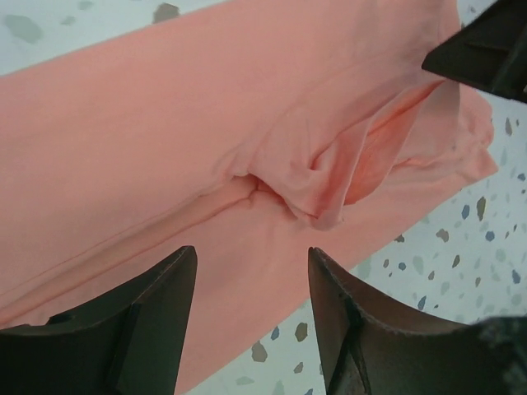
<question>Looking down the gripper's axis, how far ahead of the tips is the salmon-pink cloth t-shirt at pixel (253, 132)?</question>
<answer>11.5 cm.</answer>
